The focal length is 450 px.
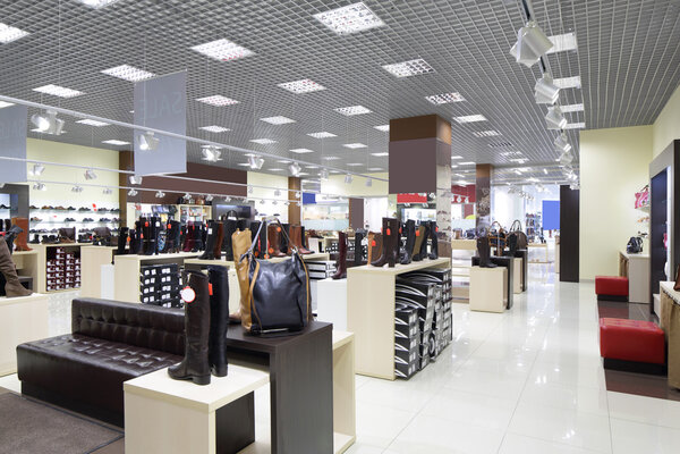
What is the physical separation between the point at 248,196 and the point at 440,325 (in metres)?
13.6

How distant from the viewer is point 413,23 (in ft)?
16.5

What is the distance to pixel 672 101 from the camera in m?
7.75

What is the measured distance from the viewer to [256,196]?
59.4 feet

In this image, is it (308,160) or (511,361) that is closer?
(511,361)

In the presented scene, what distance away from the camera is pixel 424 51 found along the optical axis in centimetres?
580

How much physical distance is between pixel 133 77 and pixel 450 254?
21.6ft

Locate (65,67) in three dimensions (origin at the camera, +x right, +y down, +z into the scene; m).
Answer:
(-3.92, -2.27, 6.39)

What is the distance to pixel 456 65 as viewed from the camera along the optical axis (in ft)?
20.6

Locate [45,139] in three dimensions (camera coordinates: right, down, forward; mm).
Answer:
(-7656, -2287, 11664)

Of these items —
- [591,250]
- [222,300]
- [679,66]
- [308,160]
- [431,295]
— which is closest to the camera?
[222,300]

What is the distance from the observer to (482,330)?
20.3 feet

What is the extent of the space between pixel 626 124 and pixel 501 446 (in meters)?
9.56

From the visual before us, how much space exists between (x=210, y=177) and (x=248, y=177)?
201cm

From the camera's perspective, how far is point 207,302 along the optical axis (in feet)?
6.56

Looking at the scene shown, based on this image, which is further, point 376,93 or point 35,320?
point 376,93

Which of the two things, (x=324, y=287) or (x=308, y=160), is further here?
(x=308, y=160)

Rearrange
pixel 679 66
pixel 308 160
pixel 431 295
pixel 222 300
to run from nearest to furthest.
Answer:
1. pixel 222 300
2. pixel 431 295
3. pixel 679 66
4. pixel 308 160

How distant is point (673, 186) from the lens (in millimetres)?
5430

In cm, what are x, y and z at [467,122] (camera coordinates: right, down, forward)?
(275, -226, 965)

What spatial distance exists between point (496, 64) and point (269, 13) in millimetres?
3289

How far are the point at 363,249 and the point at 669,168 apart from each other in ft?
13.5

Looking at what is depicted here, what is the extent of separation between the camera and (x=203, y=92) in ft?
24.8
